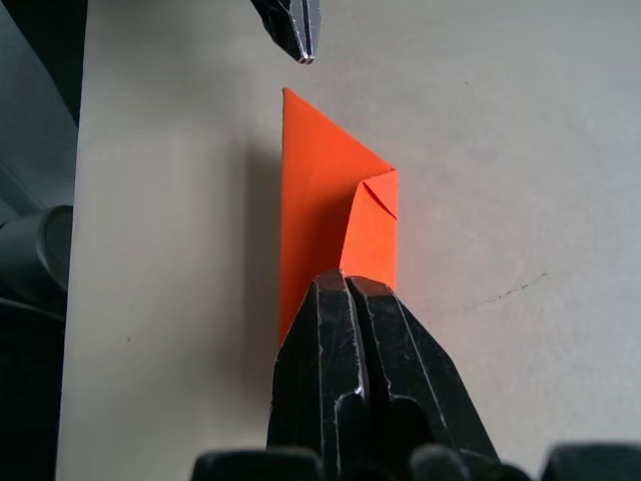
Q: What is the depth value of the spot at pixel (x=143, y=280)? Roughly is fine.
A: 7in
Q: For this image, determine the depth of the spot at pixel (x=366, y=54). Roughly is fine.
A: 9in
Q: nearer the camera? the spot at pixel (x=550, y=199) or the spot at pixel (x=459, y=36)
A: the spot at pixel (x=550, y=199)
